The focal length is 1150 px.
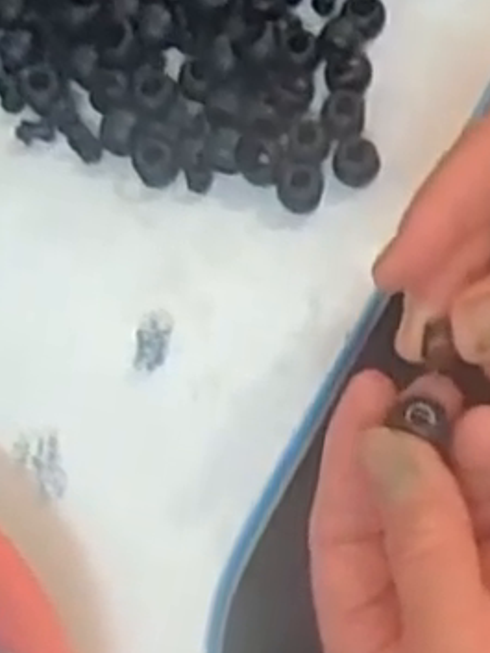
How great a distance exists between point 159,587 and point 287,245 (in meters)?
0.121

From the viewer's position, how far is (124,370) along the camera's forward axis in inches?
14.42

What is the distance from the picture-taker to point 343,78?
0.394 metres

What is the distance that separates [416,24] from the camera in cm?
40.4

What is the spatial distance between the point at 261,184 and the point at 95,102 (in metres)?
0.064

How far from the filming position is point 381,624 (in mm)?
293

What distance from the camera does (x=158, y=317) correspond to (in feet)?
1.228

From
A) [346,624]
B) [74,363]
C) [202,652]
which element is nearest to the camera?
[346,624]

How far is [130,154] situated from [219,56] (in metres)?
0.043

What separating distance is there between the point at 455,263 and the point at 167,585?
0.127m

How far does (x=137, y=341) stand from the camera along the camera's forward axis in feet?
1.203

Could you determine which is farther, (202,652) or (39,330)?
(39,330)

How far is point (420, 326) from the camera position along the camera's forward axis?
0.957ft

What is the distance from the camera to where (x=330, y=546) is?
0.304 meters

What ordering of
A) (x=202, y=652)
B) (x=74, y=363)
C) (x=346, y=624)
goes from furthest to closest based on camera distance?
(x=74, y=363)
(x=202, y=652)
(x=346, y=624)

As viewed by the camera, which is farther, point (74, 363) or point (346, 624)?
point (74, 363)

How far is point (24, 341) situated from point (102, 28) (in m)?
0.106

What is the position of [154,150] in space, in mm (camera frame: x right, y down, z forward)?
(-29, -57, 387)

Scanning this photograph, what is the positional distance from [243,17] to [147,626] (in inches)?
8.04

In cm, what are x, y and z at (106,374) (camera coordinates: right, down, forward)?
(-4.4, 1.5, 36.7)

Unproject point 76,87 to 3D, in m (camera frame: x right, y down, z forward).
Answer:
(-0.056, -0.079, 0.399)

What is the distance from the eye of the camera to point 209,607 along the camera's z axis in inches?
13.15

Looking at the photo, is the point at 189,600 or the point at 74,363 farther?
the point at 74,363
